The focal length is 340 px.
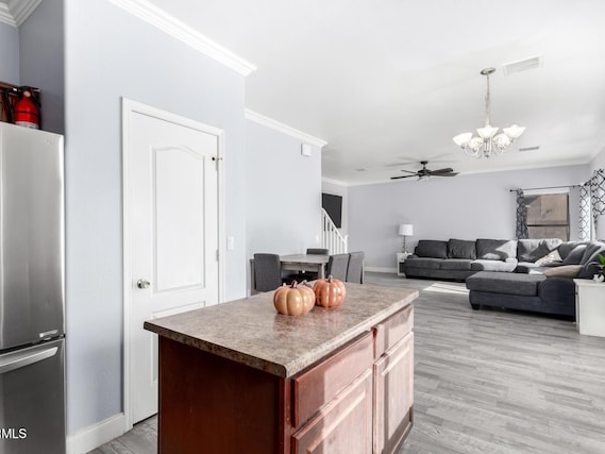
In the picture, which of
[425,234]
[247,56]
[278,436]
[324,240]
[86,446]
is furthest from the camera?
[425,234]

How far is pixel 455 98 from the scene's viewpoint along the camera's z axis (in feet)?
12.4

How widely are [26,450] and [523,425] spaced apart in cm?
281

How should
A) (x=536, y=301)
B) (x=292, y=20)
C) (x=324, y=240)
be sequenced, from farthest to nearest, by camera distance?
(x=324, y=240)
(x=536, y=301)
(x=292, y=20)

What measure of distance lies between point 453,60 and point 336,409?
9.57ft

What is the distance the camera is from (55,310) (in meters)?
1.70

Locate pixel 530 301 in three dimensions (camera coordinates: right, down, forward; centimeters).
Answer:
(315, 103, 480)

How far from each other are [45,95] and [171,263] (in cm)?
127

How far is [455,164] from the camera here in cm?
766

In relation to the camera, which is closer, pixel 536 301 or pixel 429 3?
pixel 429 3

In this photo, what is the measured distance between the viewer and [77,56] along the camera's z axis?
187 centimetres

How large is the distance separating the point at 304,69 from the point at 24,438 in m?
3.16

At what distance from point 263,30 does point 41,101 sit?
1.53 meters

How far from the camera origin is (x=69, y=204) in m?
1.82

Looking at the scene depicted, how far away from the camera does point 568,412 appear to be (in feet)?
7.78

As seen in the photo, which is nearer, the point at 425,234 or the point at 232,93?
the point at 232,93

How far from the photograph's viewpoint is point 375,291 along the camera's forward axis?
2001mm

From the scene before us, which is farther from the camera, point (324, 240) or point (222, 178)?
point (324, 240)

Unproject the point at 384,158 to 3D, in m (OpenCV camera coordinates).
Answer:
(1.65, -1.38, 6.92)

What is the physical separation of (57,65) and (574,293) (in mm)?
5812

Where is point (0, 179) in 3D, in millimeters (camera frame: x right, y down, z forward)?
(-1390, -220, 1506)

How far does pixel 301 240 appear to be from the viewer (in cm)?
514

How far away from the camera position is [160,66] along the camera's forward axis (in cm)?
231
